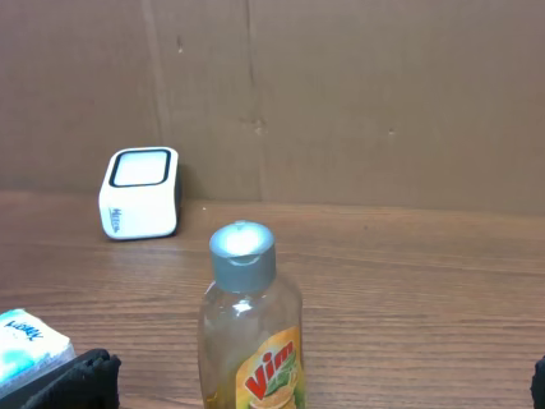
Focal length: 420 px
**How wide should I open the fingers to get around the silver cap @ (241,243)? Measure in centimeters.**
3.0 centimeters

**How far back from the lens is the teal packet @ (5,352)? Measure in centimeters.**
19.9 centimeters

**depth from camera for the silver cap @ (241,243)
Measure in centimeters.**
19.4 centimeters

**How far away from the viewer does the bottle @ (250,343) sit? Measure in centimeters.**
20.5 centimeters

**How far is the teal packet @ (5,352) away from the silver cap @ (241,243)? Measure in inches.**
5.0 inches

